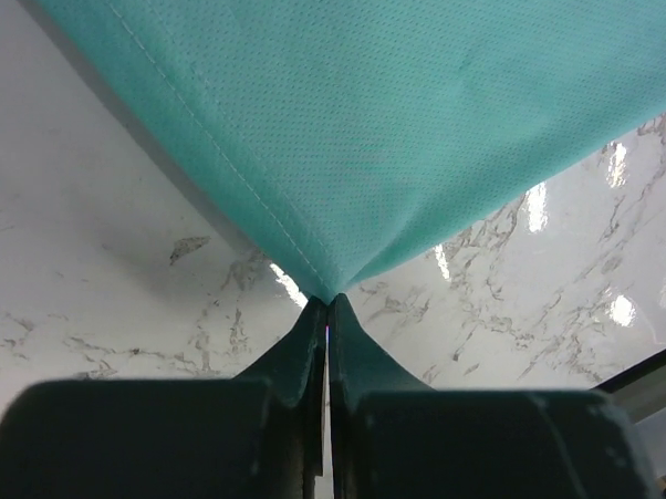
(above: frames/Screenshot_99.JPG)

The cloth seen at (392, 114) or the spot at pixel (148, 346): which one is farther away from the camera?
The spot at pixel (148, 346)

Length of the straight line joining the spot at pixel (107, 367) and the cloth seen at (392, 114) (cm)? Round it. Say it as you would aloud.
Thirteen centimetres

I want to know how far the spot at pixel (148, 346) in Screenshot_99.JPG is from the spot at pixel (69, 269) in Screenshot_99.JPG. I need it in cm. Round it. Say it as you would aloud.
Four centimetres

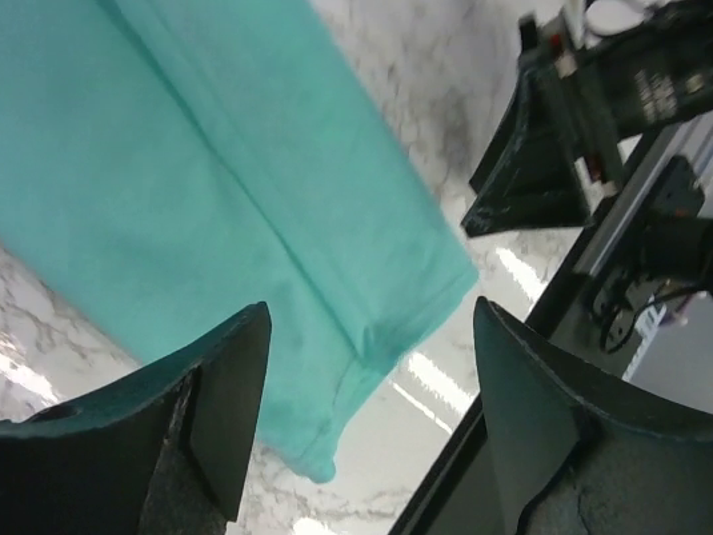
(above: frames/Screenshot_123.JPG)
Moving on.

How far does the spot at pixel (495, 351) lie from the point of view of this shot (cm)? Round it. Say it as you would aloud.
Thirteen centimetres

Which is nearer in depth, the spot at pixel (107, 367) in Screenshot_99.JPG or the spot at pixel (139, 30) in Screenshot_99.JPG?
The spot at pixel (139, 30) in Screenshot_99.JPG

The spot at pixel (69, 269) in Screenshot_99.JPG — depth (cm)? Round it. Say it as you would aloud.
Twelve centimetres

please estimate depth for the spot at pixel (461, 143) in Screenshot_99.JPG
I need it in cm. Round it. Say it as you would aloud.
Fourteen centimetres

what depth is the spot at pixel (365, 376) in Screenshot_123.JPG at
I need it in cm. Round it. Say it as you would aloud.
Thirty-six centimetres

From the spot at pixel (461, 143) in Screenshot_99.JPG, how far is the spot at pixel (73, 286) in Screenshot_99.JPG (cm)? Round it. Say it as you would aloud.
Thirteen centimetres

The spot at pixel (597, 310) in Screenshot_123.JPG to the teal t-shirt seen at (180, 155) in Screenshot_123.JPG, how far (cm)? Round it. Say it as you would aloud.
Thirty-eight centimetres

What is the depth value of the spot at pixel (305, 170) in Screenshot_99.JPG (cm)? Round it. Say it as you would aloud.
Twelve centimetres

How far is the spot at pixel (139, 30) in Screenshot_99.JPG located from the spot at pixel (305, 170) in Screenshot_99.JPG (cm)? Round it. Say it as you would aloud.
Five centimetres

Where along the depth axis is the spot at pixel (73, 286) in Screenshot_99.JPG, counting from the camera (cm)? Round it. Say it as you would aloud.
Thirteen centimetres

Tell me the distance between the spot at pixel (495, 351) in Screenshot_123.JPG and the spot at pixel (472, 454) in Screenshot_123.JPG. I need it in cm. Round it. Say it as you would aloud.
Thirty-three centimetres

